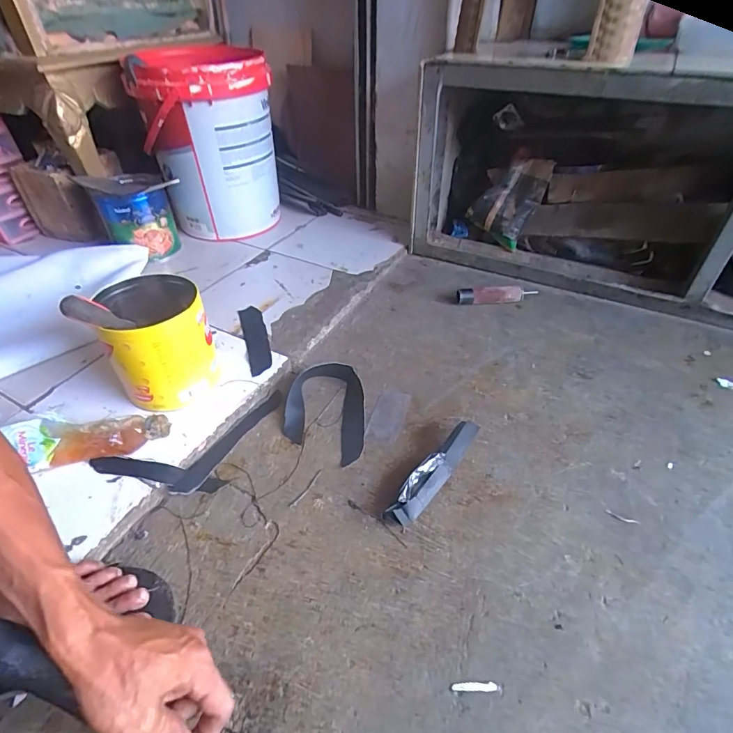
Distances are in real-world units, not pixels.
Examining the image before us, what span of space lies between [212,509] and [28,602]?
0.827ft

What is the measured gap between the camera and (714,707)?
15.42 inches

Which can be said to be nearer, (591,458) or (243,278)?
(591,458)

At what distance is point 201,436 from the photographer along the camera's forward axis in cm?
62.4

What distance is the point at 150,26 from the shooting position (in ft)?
3.232

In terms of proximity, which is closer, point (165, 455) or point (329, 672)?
point (329, 672)

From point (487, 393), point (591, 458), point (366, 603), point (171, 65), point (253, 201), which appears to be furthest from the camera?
point (253, 201)

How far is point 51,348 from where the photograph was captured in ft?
2.440

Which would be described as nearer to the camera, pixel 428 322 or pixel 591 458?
pixel 591 458

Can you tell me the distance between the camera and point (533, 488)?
0.560 meters

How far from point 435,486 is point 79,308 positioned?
1.626 feet

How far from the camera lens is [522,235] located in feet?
3.199

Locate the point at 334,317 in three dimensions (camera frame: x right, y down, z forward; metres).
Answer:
(-0.063, -0.097, 0.846)

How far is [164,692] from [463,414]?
486 mm

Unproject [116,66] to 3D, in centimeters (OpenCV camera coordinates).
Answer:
(-51.1, -61.4, 87.3)

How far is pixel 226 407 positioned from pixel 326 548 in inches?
10.86

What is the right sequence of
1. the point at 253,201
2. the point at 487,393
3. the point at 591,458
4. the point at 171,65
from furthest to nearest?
1. the point at 253,201
2. the point at 171,65
3. the point at 487,393
4. the point at 591,458

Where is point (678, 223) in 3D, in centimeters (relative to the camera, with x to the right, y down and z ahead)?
(61.0, -28.0, 83.5)

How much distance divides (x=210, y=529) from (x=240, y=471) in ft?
0.284

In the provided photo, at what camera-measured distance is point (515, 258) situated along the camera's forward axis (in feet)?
3.160

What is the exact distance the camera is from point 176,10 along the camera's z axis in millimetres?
1035

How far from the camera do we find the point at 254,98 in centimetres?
89.6

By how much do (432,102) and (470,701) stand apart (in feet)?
3.066
